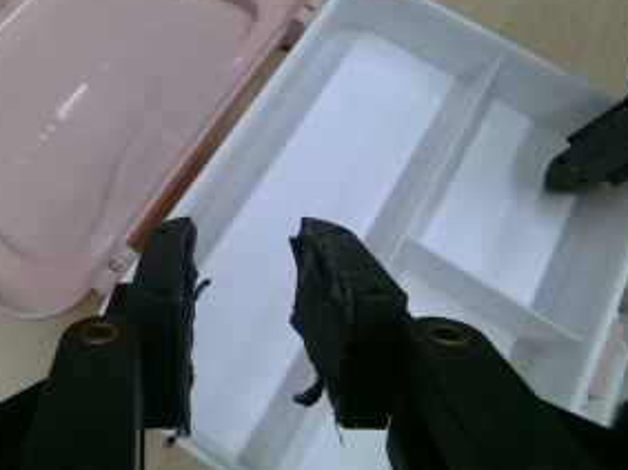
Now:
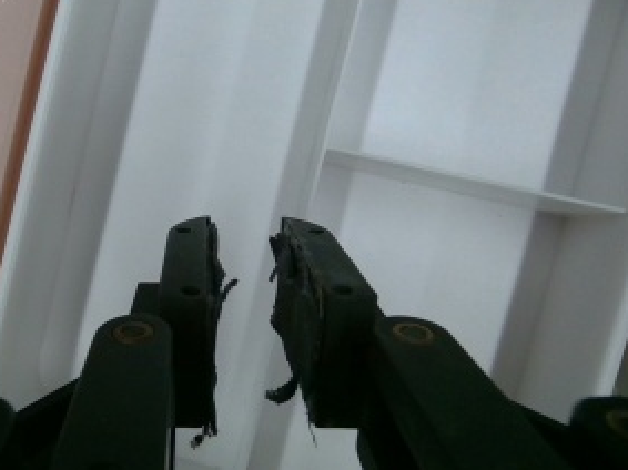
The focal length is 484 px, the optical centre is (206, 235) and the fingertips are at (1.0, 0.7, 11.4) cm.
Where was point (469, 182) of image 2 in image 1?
[483, 290]
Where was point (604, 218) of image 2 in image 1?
[563, 346]
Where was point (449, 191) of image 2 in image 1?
[464, 305]
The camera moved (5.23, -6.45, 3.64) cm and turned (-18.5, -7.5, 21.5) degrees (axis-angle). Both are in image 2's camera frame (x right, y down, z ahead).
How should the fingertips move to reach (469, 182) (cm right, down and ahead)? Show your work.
Same point in image 1: (483, 290)
Lens distortion: small
Without the rotation = (483, 290) rotated by (18.5, 7.5, -21.5) degrees = (562, -3)
Shift in y = -3 - 182 = -185 px
Pixels from centre = -3 - 235 = -238 px
Depth = (focal length * move down - pixels from centre * move ahead) / shift = (484 * (-6.45) - (-238) * 3.64) / (-185) = (-3121.8 - (-866.32)) / (-185) = -2255.48 / (-185) = 12.2 cm
Right of the camera = (x - centre x) * depth / focal length = (469 - 206) * 12.2 / 484 = 6.6 cm
Down from the camera = (y - centre y) * depth / focal length = (182 - 235) * 12.2 / 484 = -1.3 cm
From the fingertips = (right, down, depth) - fingertips = (6.6, -1.3, 12.2) - (1.0, 0.7, 11.4) = (5.6, -2.0, 0.8) cm
Would closing now pinch that exact spot? no
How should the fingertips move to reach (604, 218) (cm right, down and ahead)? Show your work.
Same point in image 1: (563, 346)
Lens distortion: small
Without the rotation = (563, 346) rotated by (18.5, 7.5, -21.5) degrees = (670, 23)
Shift in y = 23 - 218 = -195 px
Pixels from centre = 23 - 235 = -212 px
Depth = (focal length * move down - pixels from centre * move ahead) / shift = (484 * (-6.45) - (-212) * 3.64) / (-195) = (-3121.8 - (-771.68)) / (-195) = -2350.12 / (-195) = 12.1 cm
Right of the camera ~ 10.1 cm
Down from the camera ~ -0.4 cm
From the fingertips = (right, down, depth) - fingertips = (10.1, -0.4, 12.1) - (1.0, 0.7, 11.4) = (9.1, -1.1, 0.7) cm
Would closing now pinch that exact spot? no
